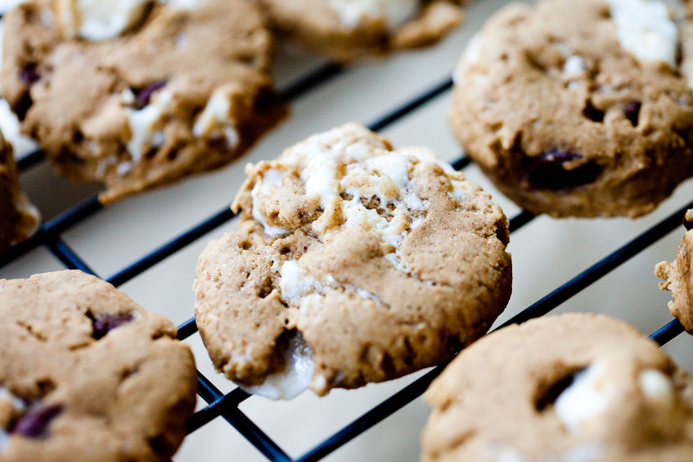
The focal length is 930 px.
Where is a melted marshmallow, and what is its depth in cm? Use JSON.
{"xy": [290, 373], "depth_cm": 17.4}
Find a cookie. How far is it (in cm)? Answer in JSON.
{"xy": [348, 267], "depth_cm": 17.3}
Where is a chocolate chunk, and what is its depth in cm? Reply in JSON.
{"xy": [556, 171], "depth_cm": 19.7}
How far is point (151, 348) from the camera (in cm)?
16.9
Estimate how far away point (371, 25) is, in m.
0.24
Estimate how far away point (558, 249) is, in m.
0.23
